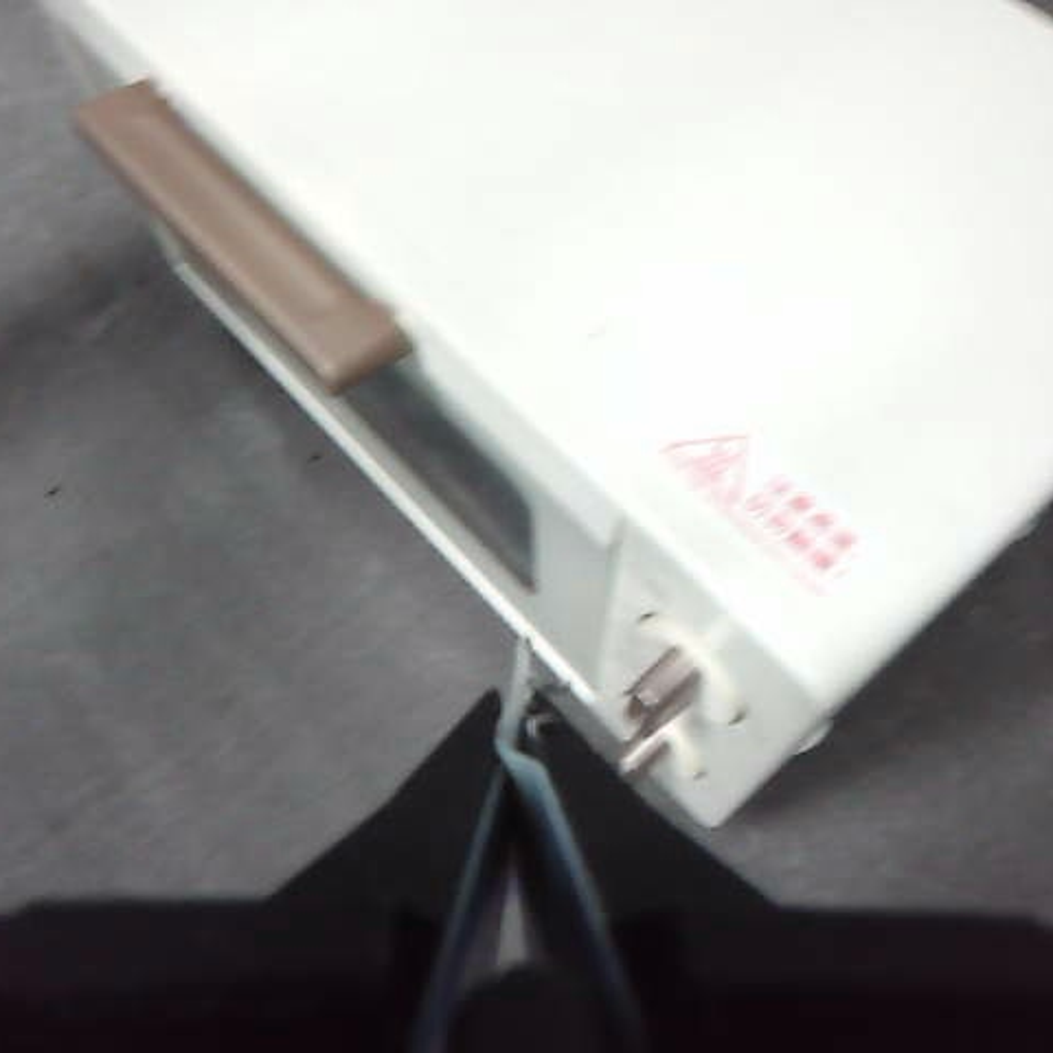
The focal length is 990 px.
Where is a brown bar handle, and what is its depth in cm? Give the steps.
Location: (341, 330)
Opposite edges: (206, 265), (268, 204)
Apparent span = √((268 − 206)² + (265 − 204)²) = 87 px
Actual span ≈ 2.4 cm
Depth = focal length × actual span ÷ apparent span = 990 × 2.4 ÷ 87 = 27.3 cm
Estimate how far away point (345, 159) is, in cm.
26.9
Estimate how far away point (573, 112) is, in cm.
27.5
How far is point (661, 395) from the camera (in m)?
0.237
